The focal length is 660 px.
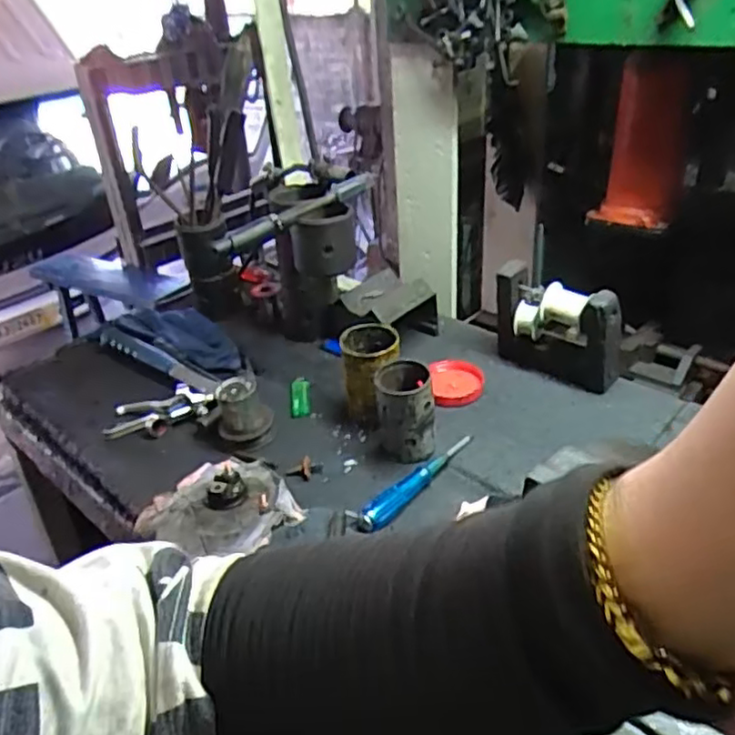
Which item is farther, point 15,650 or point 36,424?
point 36,424

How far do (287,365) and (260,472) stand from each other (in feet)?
0.852

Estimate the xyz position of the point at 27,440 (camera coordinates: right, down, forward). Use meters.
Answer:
(-0.507, 0.109, 0.988)

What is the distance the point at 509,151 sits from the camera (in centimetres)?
127.7

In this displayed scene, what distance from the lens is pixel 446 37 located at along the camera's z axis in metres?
0.954

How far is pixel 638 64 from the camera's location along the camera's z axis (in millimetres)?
900

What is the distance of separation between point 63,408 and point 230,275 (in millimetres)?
343

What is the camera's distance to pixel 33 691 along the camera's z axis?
212mm

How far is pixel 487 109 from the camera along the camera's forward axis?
1.309 meters

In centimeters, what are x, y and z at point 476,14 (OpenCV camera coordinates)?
(14.9, -48.4, 90.5)

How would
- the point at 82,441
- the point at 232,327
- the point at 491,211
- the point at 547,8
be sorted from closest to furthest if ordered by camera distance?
1. the point at 547,8
2. the point at 82,441
3. the point at 232,327
4. the point at 491,211

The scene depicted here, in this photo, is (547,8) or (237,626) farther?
(547,8)

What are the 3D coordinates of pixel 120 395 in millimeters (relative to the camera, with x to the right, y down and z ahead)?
(-391, 44, 1046)

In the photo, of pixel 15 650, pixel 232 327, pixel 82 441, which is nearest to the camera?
pixel 15 650

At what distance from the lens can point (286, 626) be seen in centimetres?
21.8

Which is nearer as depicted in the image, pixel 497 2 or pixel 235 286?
pixel 497 2

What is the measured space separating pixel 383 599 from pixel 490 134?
1259 millimetres

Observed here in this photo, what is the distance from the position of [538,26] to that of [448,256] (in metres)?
0.465

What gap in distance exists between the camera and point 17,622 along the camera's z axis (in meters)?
0.223

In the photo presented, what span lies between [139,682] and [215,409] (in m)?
0.686

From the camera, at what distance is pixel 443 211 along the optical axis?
1.201m

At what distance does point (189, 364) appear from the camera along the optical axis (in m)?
1.038

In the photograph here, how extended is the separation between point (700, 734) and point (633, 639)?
0.149m
